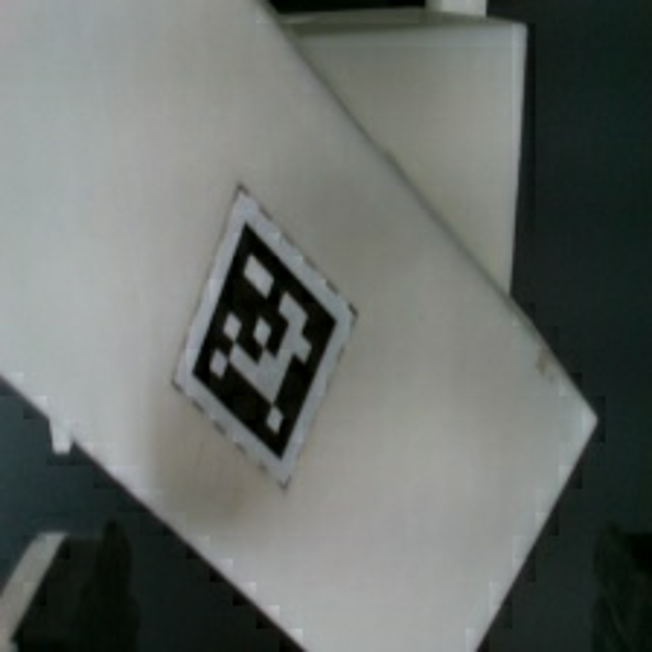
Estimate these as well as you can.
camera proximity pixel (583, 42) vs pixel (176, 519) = pixel (176, 519)
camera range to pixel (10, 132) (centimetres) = 8
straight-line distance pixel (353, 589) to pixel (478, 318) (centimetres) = 4
